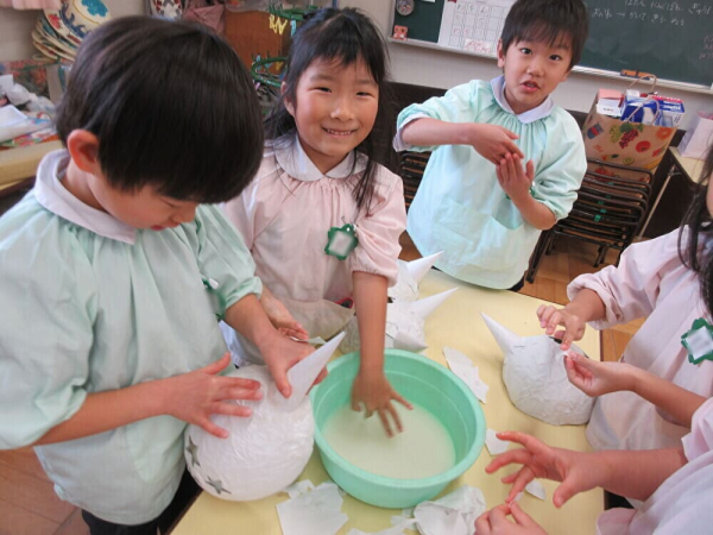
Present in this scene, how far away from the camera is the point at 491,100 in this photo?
4.05 feet

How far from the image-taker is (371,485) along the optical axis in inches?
23.7

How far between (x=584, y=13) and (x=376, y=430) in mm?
1051

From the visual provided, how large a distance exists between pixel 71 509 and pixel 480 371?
1.21m

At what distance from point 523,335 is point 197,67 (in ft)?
2.89

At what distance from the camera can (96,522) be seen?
737 millimetres

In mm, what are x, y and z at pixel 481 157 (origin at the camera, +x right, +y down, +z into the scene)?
(332, -291, 1206)

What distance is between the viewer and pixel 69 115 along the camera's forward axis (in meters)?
0.46

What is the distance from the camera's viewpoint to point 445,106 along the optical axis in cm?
123

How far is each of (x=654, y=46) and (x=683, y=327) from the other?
2669mm

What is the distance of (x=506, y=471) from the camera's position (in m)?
0.74

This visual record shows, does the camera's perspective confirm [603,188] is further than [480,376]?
Yes

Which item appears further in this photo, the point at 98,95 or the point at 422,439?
the point at 422,439

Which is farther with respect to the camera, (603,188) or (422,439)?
(603,188)

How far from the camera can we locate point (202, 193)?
49cm

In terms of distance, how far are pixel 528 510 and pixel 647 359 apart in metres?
0.38

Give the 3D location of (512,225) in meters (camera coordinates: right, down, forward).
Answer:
(0.42, -0.11, 1.23)

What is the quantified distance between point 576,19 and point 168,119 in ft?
3.36

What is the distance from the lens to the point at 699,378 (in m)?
0.72

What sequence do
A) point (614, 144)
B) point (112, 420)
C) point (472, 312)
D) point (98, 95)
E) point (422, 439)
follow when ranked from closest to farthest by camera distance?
point (98, 95) < point (112, 420) < point (422, 439) < point (472, 312) < point (614, 144)

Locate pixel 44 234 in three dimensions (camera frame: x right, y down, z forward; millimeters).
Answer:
(-330, -35, 482)

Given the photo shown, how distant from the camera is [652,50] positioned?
2.70 meters

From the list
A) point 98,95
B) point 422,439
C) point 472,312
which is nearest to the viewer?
point 98,95
